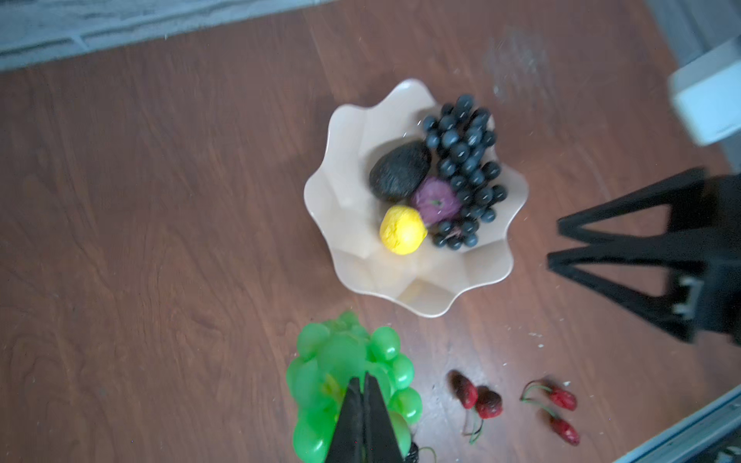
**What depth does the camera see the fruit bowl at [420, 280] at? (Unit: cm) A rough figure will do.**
32

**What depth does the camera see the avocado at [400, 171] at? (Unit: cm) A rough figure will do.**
30

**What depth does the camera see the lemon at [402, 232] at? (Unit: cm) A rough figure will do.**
30

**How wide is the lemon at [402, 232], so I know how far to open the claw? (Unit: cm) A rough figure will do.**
5

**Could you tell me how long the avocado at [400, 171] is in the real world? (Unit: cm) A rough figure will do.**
8

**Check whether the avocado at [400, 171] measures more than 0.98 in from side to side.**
Yes.

